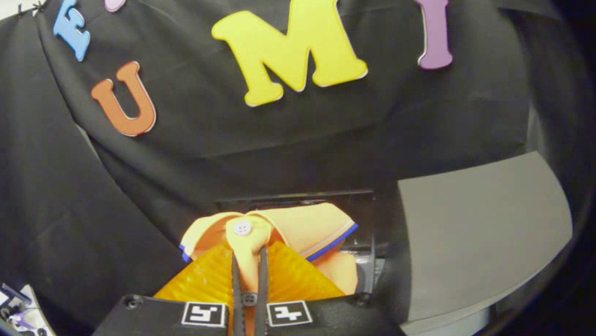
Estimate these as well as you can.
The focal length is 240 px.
- depth from camera for the orange garment at (282, 247)
Measure in cm.
= 12.9
- Range to the spot at (158, 76), in cm?
= 59.5
- The spot at (52, 147) — depth, in cm?
= 54.9
- Of the two, the pale button at (243, 228) and the spot at (172, 66), which is closest to the camera?
= pale button at (243, 228)
- How do the spot at (104, 229) and the spot at (57, 118) compare, which is closer to the camera?
= spot at (57, 118)
